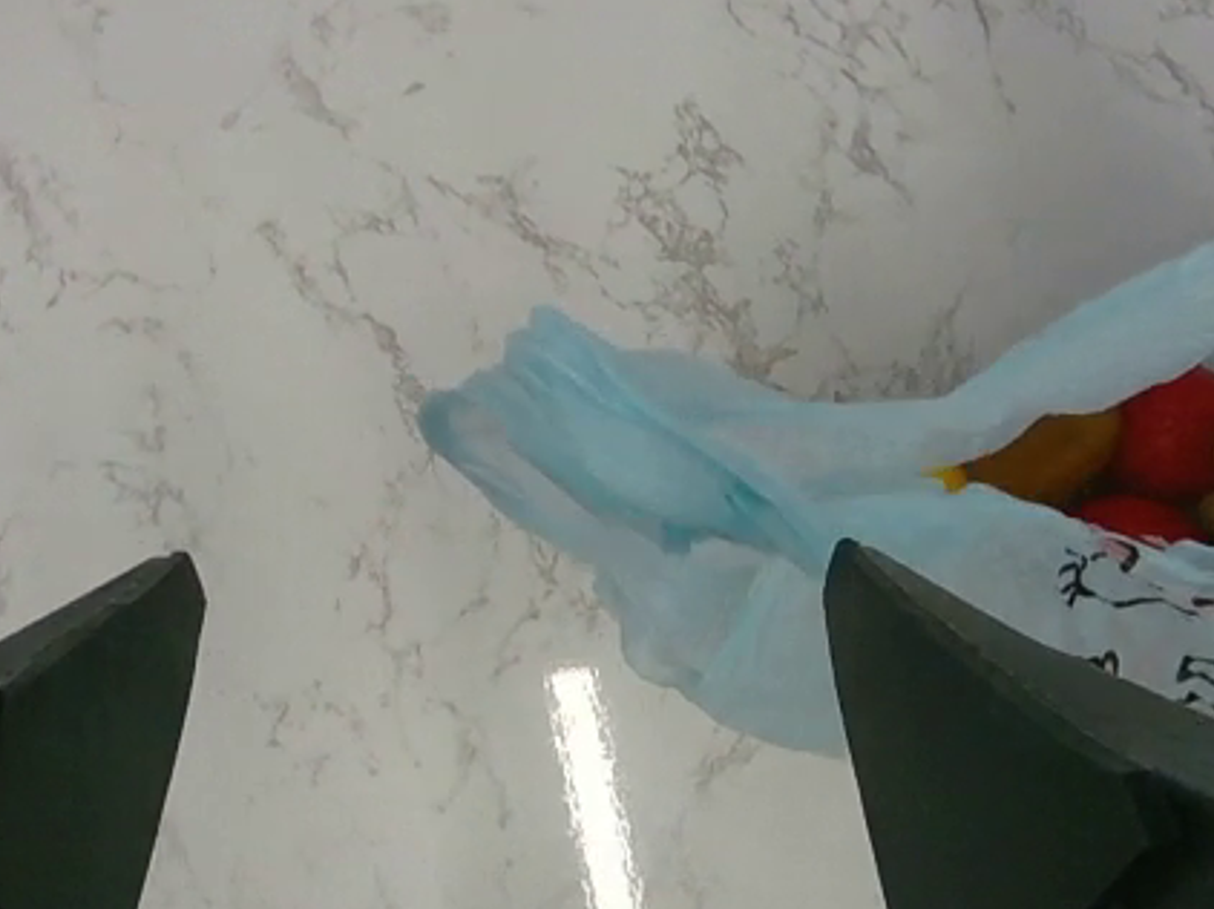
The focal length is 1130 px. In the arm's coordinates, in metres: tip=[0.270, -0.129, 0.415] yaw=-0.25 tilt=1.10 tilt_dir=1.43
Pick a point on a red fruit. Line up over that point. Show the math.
Red fruit: pixel (1175, 424)
Going straight down, the gripper lands at: (696, 641)
Error right in the picture: about 0.197 m
Error up in the picture: about 0.080 m
Picture right, in the arm's axes = (cos(yaw), sin(yaw)) = (cos(-0.25), sin(-0.25)) = (0.969, -0.247)
Picture up, in the arm's axes = (-sin(yaw), cos(yaw)) = (0.247, 0.969)
Move = error right * picture right + error up * picture up = 0.197 * (0.969, -0.247) + 0.080 * (0.247, 0.969) = (0.211, 0.029) m
New position = tip + move = (0.270, -0.129) + (0.211, 0.029) = (0.481, -0.100) m
Distance to move = sqrt(0.211^2 + 0.029^2) = 0.213 m
Lined up already (within 0.02 m)? 0.213 >= 0.02, so no
